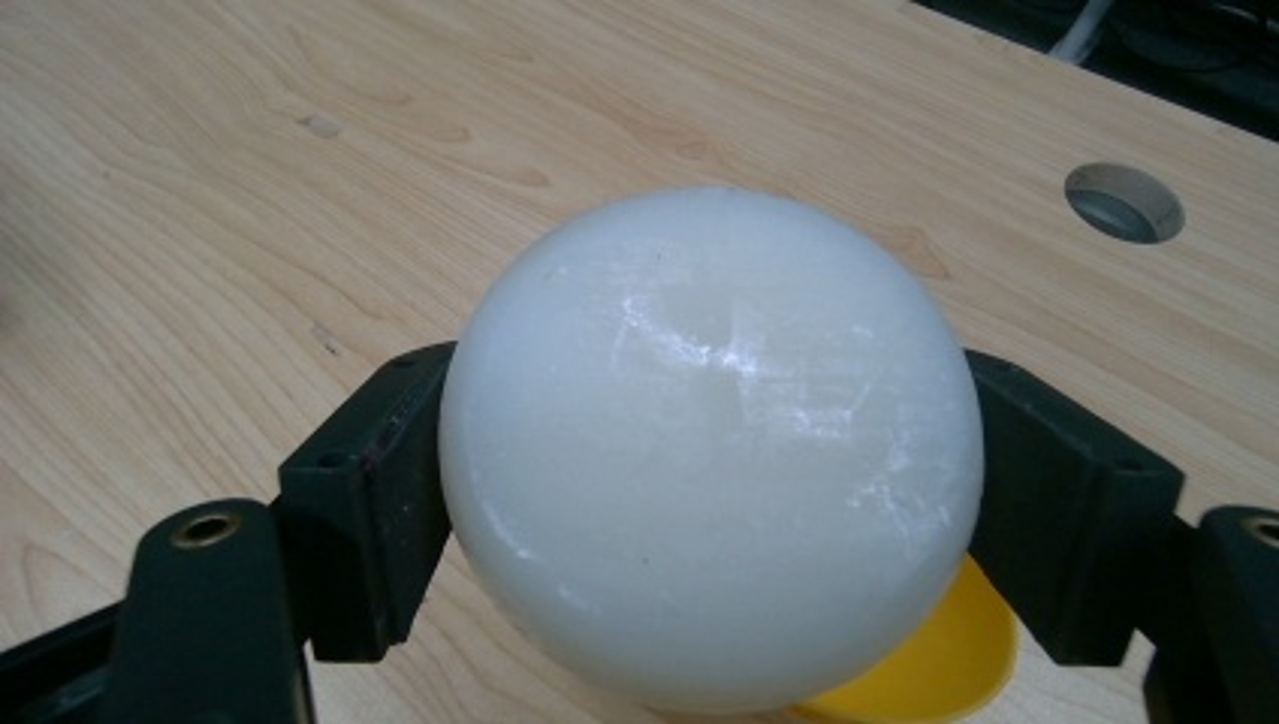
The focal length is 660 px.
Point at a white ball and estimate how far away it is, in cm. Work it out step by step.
Location: (713, 423)
Edges: (441, 449), (981, 449)
Span in pixels = 981 − 441 = 540 px
Physical span ≈ 6.3 cm
Distance from the camera = focal length × physical span / span in pixels = 660 × 6.3 / 540 = 7.7 cm
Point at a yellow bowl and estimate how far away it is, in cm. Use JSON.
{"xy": [942, 671], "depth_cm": 14.5}
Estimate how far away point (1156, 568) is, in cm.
6.8
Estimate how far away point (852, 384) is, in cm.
7.3
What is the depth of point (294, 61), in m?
0.337
